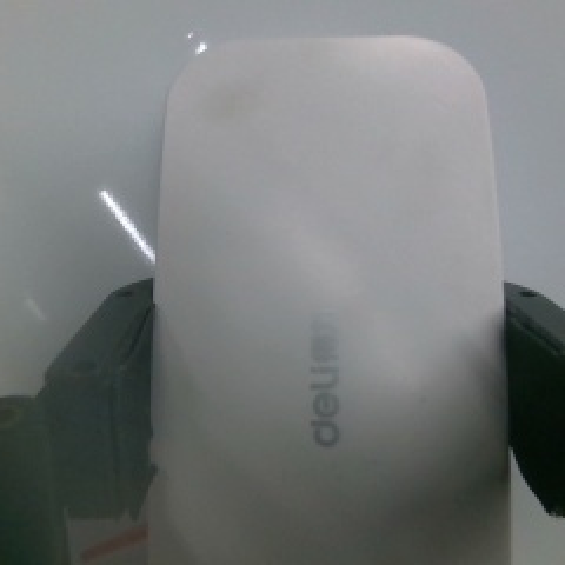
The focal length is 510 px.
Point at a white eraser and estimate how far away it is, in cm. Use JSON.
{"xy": [330, 410], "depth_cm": 8.3}
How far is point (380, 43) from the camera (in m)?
0.095
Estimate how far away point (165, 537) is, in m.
0.084
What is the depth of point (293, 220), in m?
0.088
